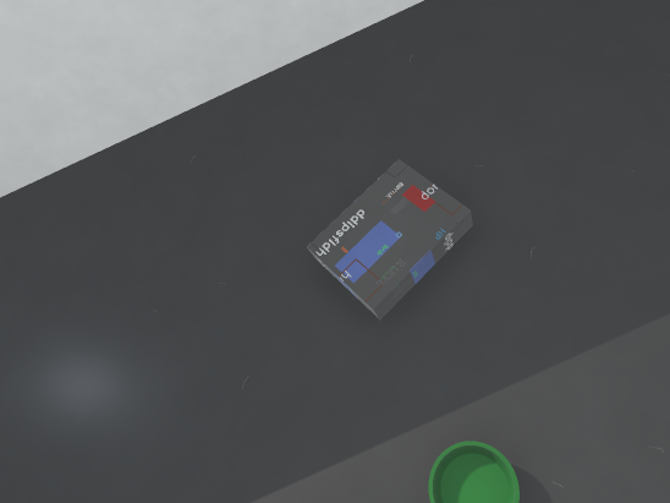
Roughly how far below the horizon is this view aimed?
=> 58 degrees.
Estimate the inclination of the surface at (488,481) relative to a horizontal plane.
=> 0 degrees.
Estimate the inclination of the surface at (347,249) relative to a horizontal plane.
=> 0 degrees.
